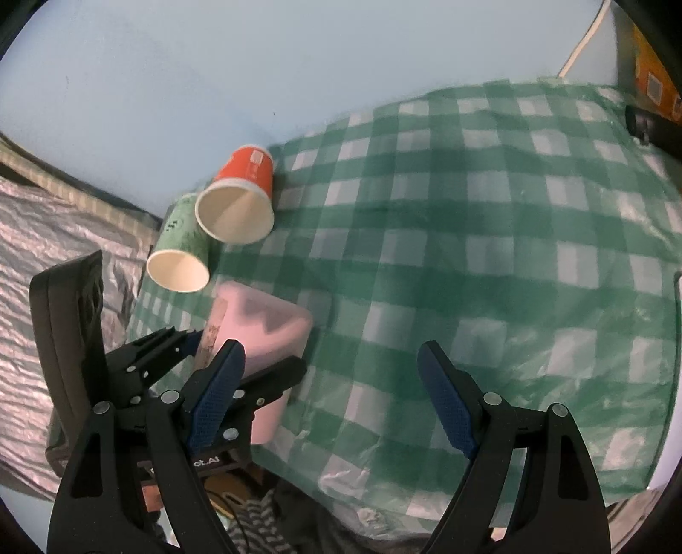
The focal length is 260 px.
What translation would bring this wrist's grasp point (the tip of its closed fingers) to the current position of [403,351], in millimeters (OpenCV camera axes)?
(48, 13, 37)

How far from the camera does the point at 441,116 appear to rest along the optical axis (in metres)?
0.215

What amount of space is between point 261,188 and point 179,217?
0.142 m

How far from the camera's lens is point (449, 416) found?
2.97 inches

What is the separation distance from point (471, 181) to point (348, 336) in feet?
0.515

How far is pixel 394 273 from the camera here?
0.191 metres

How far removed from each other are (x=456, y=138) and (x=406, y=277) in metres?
0.143

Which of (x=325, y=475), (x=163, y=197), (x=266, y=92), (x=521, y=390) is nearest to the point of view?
(x=521, y=390)

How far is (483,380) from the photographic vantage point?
0.431 feet

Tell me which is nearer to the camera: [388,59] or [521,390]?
[521,390]

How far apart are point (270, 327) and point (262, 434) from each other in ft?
0.234

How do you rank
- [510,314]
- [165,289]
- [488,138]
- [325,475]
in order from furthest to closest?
[165,289], [488,138], [325,475], [510,314]

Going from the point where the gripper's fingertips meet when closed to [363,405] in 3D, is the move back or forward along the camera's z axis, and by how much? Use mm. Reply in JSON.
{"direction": "forward", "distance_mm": 37}

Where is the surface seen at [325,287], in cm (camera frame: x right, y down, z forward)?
(-0.4, 0.8, 21.9)

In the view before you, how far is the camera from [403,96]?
0.251 m

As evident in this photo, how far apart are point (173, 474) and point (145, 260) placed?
30.69 inches

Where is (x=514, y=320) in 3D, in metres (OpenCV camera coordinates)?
(0.114, 0.027, 0.133)

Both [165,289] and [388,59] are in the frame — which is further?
[165,289]

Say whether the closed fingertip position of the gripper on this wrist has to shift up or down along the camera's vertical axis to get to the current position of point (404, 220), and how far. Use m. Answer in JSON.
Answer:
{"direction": "up", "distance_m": 0.081}

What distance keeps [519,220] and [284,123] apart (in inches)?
12.50

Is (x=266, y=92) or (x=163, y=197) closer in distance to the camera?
(x=266, y=92)

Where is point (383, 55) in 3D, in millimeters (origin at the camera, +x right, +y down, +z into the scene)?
(57, -238, 204)

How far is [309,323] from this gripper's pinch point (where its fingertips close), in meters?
0.041

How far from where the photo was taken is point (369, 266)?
0.669 feet

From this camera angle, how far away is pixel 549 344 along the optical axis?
114mm

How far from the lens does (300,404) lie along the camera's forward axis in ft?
0.630

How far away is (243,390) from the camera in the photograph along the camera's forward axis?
12.2cm
